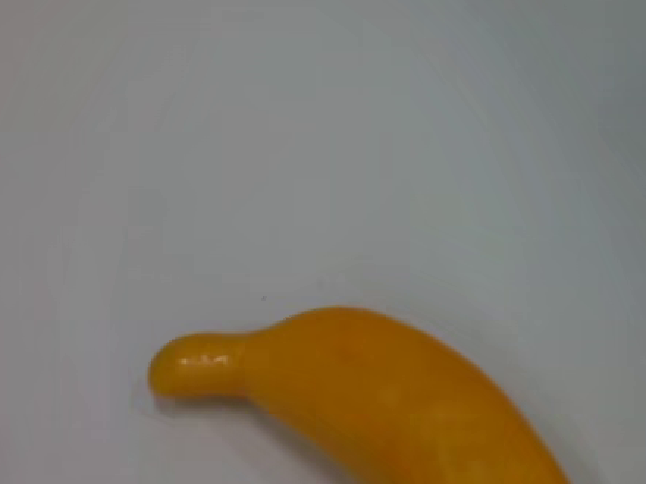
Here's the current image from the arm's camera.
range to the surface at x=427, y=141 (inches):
11.3
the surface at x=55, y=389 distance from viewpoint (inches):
9.4
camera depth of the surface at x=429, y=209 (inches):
10.5
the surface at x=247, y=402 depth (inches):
9.1
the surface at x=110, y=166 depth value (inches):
11.4
